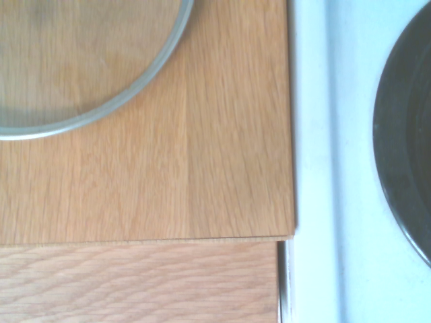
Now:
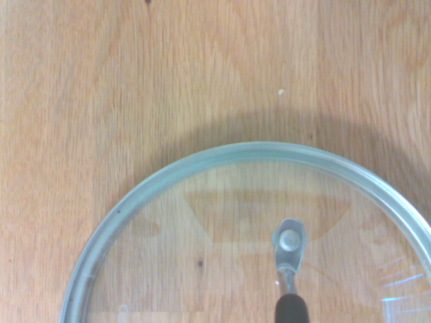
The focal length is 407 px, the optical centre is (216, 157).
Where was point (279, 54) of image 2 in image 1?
out of view
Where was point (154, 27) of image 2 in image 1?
out of view
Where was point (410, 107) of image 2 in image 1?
out of view
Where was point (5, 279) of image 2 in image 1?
out of view
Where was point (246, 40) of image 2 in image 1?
out of view
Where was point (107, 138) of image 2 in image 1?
out of view
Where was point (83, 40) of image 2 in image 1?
out of view
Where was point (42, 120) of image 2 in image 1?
out of view
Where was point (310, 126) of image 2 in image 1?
out of view
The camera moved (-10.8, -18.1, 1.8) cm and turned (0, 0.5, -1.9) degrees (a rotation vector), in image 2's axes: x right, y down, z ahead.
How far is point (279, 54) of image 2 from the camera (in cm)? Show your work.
In image 1: out of view, so can't triangulate
Depth by eye ≈ 18.8 cm
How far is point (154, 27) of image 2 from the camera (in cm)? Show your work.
In image 1: out of view, so can't triangulate
Depth by eye ≈ 18.9 cm
